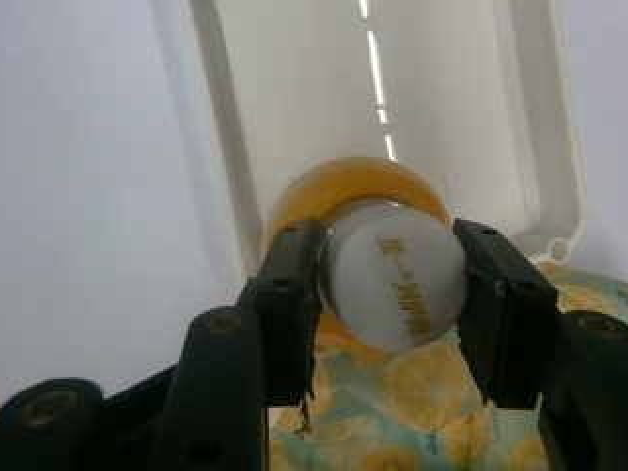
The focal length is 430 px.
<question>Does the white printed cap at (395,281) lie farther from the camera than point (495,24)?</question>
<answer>No.</answer>
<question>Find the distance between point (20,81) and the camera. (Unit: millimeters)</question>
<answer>Estimated at 233 millimeters.</answer>
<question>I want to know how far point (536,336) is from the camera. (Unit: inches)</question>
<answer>The depth is 2.9 inches.</answer>
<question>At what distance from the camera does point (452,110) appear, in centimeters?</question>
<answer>About 26.9 centimeters.</answer>
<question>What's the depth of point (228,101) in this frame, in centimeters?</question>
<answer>The camera is 24.8 centimeters from point (228,101).</answer>
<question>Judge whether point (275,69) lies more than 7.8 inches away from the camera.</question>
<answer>Yes.</answer>
